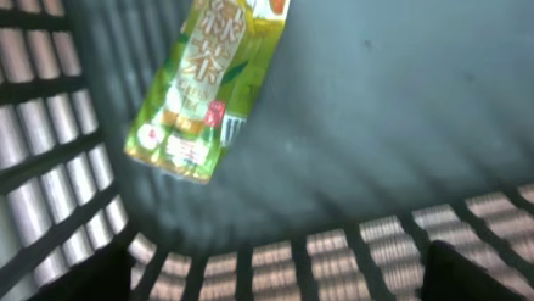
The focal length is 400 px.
Prompt: If each half of the frame held a separate inventory, which half's inventory, right or left, would be missing the basket at 6,201?
Response: right

Prompt: If I add a logo on one half, which half makes it overlap the part of the basket at 6,201, left or right?
Response: left

